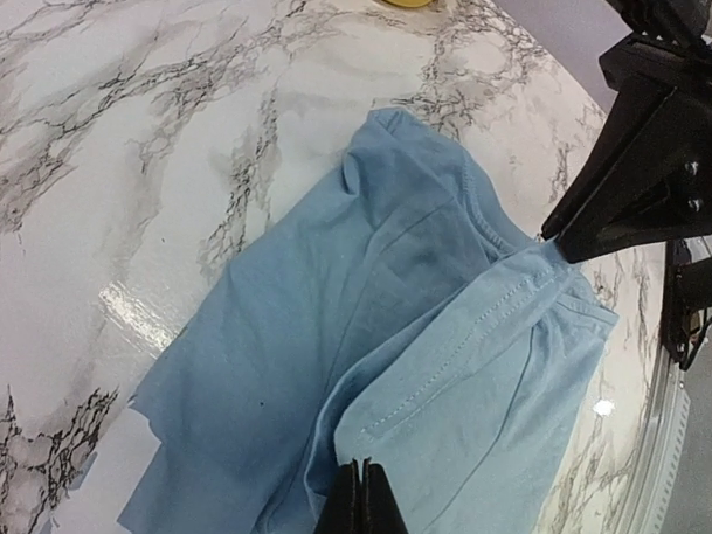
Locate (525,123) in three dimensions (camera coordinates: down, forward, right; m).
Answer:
(-0.137, 0.335, 0.161)

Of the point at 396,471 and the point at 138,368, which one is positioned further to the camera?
the point at 396,471

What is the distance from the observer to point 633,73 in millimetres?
119

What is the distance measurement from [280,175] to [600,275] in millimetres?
293

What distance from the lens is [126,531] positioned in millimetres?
118

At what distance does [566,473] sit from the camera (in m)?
0.240

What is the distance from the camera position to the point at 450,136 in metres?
0.284

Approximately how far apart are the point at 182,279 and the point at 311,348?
7.2cm

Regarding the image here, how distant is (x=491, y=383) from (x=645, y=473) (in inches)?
9.85

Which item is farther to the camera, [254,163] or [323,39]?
[323,39]

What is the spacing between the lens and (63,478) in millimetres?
130

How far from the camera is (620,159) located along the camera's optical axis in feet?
0.396

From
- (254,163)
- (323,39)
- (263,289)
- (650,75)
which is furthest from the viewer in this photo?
(323,39)

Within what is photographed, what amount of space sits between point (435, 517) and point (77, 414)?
194 mm

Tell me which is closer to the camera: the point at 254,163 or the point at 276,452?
the point at 276,452

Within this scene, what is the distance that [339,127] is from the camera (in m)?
0.245

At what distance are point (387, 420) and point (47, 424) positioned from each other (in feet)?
0.514

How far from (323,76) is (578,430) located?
1.067 ft

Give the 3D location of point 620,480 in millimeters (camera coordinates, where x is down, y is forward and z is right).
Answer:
(191, 263, 238)

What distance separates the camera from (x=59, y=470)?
5.11 inches

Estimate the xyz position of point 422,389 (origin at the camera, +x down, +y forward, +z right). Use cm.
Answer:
(5.0, 15.4, 2.7)

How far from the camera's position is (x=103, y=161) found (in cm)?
17.9

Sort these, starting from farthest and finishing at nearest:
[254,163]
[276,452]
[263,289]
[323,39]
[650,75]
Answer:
[323,39], [254,163], [263,289], [276,452], [650,75]
